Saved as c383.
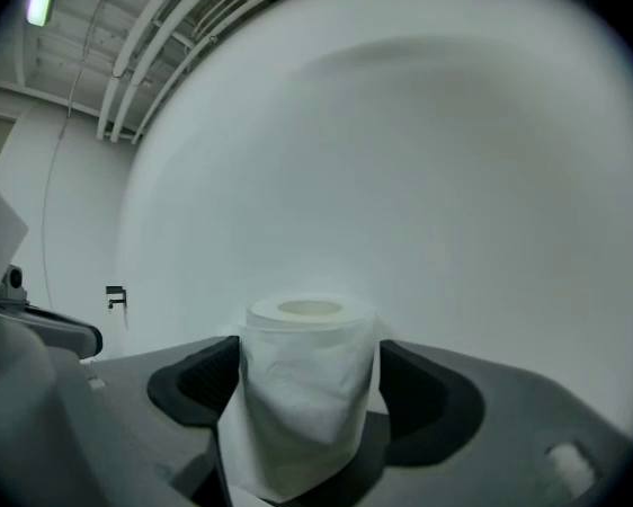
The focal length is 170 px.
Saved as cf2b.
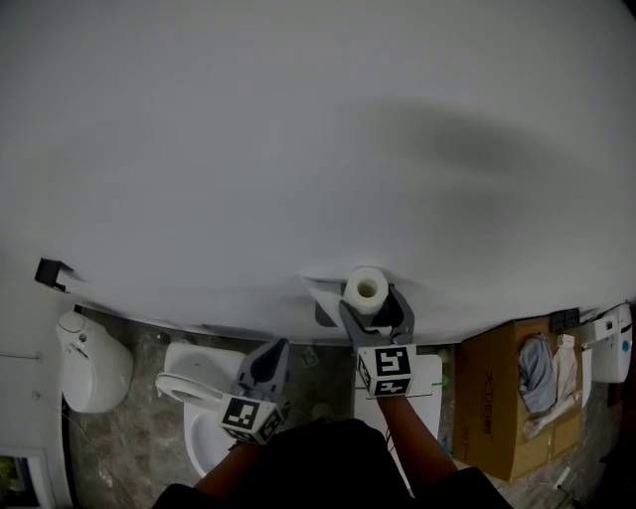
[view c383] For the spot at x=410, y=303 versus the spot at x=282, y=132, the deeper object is the spot at x=282, y=132.
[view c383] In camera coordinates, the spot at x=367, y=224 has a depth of 13.1 centimetres.
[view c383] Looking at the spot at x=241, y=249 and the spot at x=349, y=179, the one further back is the spot at x=241, y=249.
